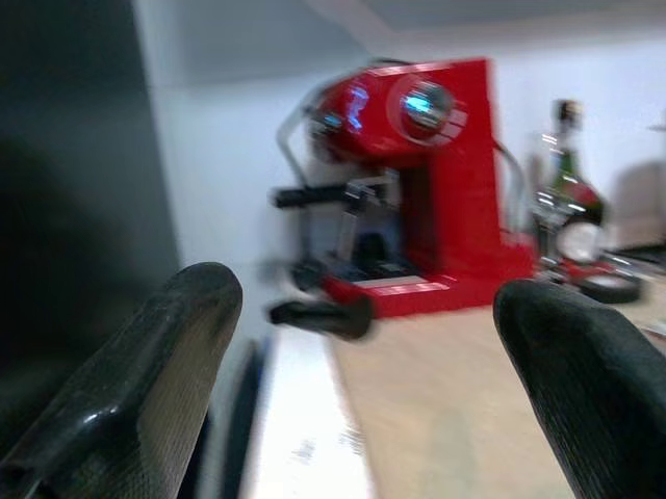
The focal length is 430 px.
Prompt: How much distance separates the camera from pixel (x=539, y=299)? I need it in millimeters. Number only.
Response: 84

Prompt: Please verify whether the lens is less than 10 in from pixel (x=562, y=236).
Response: no

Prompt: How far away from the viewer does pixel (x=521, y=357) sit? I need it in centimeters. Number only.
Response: 9.0

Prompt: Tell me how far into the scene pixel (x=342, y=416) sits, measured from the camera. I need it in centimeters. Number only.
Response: 28.6

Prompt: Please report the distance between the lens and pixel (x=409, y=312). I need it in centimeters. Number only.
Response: 47.6

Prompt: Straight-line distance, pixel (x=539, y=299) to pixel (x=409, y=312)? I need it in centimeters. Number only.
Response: 39.9

